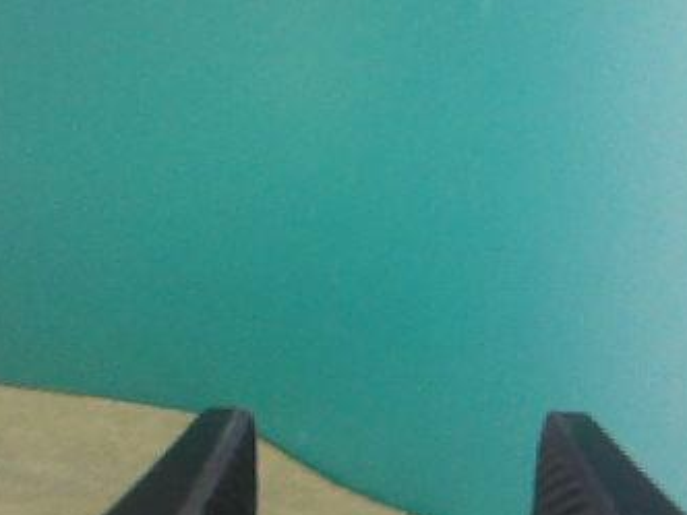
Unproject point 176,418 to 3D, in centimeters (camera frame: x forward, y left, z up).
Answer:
(36.0, 5.7, -5.6)

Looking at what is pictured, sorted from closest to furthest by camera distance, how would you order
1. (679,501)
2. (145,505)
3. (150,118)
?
(145,505) → (679,501) → (150,118)

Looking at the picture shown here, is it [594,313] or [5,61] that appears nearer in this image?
[594,313]

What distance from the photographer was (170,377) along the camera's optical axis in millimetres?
385

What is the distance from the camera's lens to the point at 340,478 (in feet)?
1.110

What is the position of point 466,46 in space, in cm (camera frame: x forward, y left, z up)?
(33.7, -4.1, 7.0)

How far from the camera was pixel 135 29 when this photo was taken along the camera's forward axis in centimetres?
42.5

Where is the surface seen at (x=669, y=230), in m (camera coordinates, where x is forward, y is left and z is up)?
(0.292, -0.094, 0.008)

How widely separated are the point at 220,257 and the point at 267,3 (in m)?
0.098

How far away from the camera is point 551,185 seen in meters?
0.313

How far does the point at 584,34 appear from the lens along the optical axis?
12.42 inches

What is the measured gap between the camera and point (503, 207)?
0.320 meters

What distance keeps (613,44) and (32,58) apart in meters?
0.267

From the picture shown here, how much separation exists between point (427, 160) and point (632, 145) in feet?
0.226

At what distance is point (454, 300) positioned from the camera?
32.5 centimetres

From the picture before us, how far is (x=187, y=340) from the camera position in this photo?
0.383m

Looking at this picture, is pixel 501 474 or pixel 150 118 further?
pixel 150 118

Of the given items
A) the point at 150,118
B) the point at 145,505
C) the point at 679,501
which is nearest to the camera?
the point at 145,505

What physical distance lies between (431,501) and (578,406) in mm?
56

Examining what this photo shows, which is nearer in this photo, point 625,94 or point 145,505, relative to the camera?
point 145,505

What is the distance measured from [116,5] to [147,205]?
9.2 centimetres

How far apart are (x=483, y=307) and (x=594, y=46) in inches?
3.48

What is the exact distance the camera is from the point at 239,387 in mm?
367
